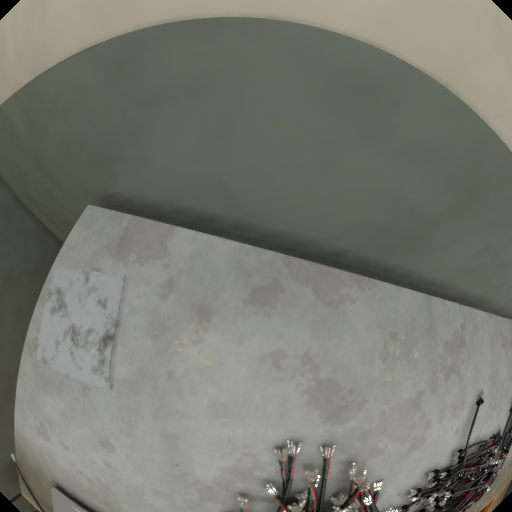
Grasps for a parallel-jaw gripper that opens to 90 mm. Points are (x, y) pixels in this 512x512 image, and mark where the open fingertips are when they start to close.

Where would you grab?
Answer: [[421, 483], [439, 466]]

